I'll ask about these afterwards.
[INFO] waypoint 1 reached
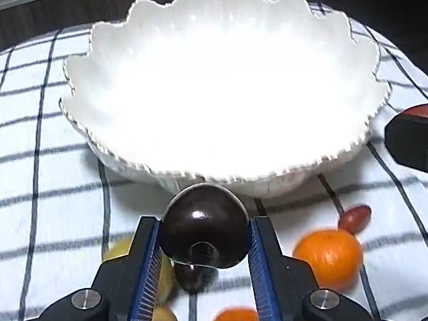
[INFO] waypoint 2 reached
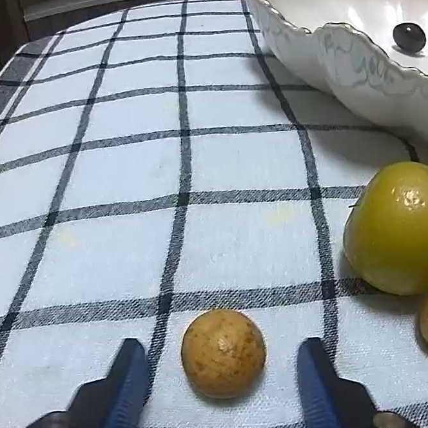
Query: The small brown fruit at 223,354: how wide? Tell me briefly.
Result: Around 25 mm across.
